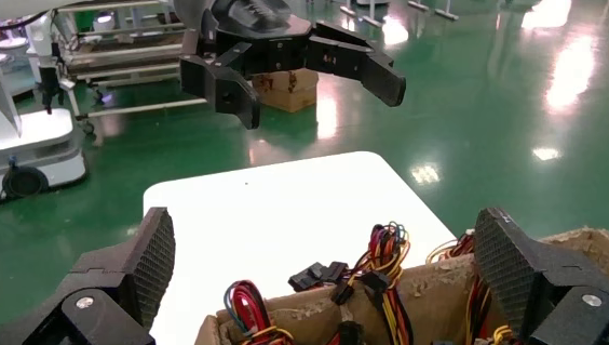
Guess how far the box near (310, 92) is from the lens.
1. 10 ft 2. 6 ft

1.

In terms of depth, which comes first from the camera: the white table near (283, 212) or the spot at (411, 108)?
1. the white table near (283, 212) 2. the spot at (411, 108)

1.

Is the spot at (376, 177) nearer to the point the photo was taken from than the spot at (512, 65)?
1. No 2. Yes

2.

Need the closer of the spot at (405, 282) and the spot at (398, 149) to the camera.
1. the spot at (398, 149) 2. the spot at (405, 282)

2.

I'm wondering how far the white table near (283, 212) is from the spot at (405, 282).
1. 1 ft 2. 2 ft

2.

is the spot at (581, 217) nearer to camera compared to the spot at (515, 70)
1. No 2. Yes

2.

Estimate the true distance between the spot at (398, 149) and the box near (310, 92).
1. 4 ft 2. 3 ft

2.

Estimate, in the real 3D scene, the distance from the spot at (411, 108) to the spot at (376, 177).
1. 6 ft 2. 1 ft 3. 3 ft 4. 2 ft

1.

